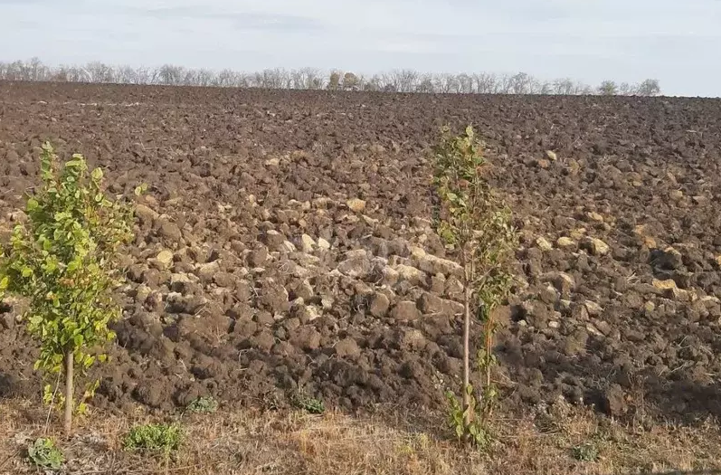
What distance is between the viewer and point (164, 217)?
13.8 metres

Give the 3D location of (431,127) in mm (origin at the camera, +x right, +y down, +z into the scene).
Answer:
(1899, -2970, 23594)

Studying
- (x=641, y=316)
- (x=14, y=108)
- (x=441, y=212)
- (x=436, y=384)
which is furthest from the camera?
(x=14, y=108)

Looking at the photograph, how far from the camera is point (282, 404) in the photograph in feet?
27.9

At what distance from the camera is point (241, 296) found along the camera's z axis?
35.9 feet

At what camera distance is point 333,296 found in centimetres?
1114

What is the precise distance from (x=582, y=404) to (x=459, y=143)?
300 cm

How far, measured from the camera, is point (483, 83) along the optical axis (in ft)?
205

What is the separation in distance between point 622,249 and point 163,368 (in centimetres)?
761

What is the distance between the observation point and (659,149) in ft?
66.3

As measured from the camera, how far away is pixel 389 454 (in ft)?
24.4

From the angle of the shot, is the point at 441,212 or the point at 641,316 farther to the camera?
the point at 441,212

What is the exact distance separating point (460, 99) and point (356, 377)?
78.8 feet

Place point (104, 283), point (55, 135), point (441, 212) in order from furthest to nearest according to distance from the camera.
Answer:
point (55, 135), point (441, 212), point (104, 283)

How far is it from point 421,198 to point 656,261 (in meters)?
4.59

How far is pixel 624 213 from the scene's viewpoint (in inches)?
601

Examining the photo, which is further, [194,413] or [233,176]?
[233,176]

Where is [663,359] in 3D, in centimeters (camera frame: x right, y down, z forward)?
(334, 135, 962)

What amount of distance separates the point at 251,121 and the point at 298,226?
34.5 ft

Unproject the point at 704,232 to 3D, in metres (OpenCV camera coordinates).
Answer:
(5.54, -0.09, 14.12)

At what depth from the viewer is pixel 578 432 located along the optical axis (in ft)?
26.5

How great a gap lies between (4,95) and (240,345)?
24.3m

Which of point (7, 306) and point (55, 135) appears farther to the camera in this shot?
point (55, 135)
